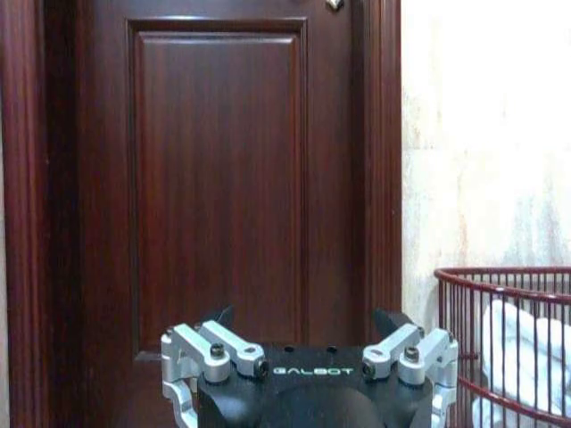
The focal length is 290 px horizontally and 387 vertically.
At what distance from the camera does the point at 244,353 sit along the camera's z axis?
0.134 metres

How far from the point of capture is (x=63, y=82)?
2.138ft

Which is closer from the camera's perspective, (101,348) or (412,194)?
(412,194)

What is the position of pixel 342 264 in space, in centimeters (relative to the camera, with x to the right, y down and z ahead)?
(13.0, 8.9, 73.6)

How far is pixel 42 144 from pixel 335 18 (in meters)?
0.698

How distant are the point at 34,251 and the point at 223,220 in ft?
1.264

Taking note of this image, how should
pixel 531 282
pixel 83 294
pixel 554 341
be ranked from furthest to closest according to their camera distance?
pixel 83 294, pixel 531 282, pixel 554 341

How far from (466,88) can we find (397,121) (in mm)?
179

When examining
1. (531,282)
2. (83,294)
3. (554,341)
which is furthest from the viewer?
(83,294)

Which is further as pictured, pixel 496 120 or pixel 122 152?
pixel 122 152

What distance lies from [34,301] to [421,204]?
0.830m

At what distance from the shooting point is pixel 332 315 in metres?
0.738

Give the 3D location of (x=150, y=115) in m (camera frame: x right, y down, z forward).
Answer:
(-0.346, -0.188, 0.708)

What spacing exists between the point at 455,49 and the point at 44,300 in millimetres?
971

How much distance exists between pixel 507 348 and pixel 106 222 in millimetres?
859

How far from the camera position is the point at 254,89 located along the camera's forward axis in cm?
72.2

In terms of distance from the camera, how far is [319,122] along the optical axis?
730 millimetres

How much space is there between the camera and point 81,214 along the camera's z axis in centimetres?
69.4

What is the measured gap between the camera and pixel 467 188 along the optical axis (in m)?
0.644

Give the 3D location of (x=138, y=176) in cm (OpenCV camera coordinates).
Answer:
(-37.4, -7.6, 70.8)

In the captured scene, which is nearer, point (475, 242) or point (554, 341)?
point (554, 341)

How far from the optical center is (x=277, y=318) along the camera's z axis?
28.89 inches

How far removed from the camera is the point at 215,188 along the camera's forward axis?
72.0 centimetres
